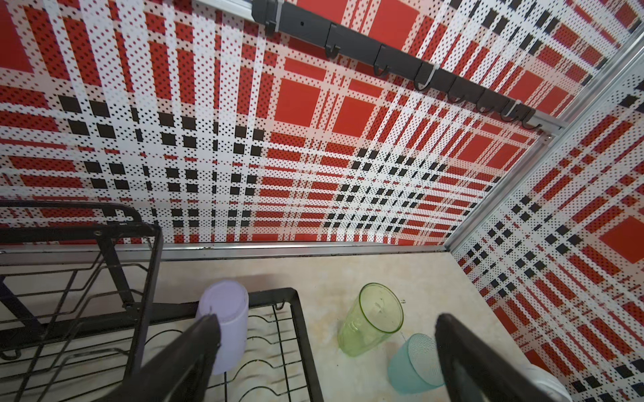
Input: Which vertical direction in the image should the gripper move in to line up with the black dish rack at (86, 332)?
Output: Down.
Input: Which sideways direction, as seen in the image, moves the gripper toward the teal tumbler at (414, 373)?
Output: Right.
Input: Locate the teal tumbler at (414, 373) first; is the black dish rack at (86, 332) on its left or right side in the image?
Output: Left.
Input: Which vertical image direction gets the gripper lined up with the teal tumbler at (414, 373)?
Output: Down.
